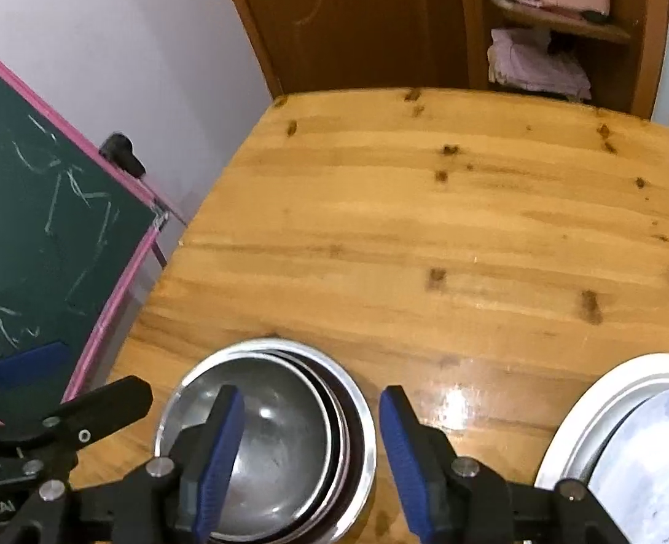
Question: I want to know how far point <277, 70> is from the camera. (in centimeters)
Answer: approximately 147.1 centimetres

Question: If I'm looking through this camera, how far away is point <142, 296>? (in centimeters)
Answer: approximately 98.4 centimetres

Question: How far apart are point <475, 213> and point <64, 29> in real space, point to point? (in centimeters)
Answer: approximately 100.7 centimetres

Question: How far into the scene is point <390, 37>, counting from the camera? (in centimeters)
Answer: approximately 122.1 centimetres

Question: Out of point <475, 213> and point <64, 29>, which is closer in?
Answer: point <475, 213>

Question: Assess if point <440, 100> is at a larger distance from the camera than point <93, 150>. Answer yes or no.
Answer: no

